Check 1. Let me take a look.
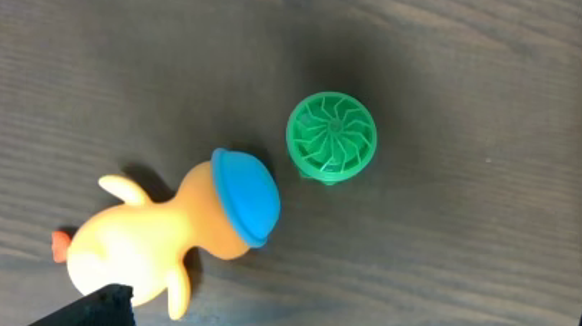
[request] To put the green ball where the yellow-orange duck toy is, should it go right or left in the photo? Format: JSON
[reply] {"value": "left"}
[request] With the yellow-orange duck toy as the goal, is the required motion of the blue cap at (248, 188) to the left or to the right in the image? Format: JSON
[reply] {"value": "left"}
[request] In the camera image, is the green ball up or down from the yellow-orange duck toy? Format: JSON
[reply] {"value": "up"}
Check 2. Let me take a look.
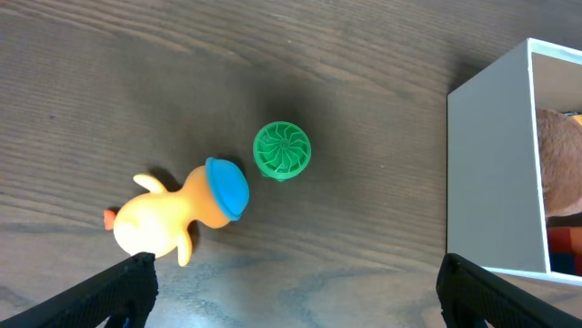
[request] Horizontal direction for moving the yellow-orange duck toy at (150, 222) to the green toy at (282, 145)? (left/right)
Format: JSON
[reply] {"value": "right"}
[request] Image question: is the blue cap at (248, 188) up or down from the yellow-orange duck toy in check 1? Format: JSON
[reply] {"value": "up"}
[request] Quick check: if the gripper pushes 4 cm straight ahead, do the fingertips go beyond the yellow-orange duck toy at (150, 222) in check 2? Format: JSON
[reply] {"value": false}
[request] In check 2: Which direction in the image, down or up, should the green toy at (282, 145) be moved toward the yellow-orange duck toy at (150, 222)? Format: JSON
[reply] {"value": "down"}
